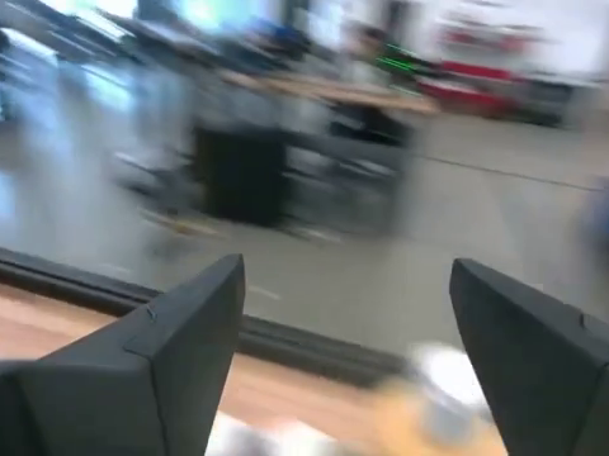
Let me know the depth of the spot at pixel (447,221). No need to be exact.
Close to 116 in.
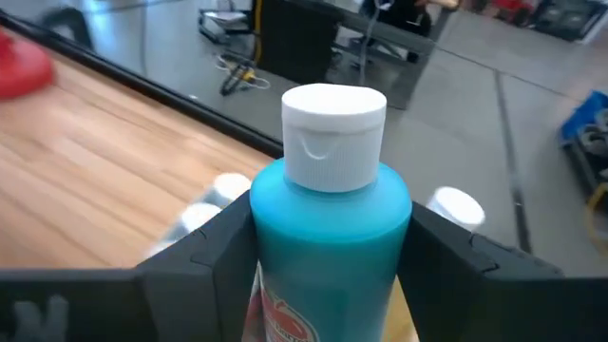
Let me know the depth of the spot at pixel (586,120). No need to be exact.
Close to 103 in.
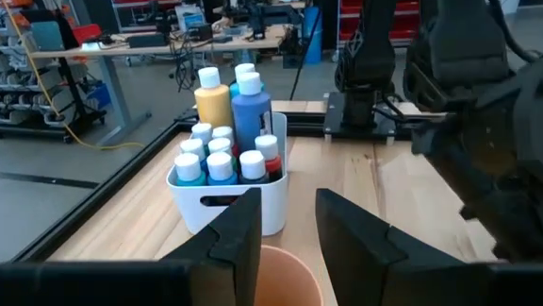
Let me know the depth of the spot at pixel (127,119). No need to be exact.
Close to 107 in.
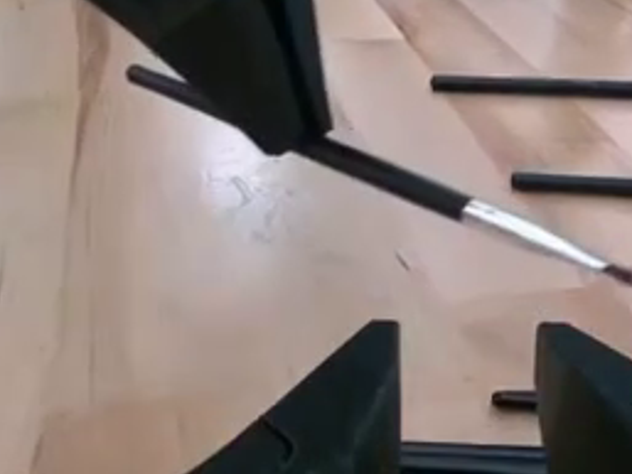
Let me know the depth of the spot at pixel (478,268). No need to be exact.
Close to 8 in.
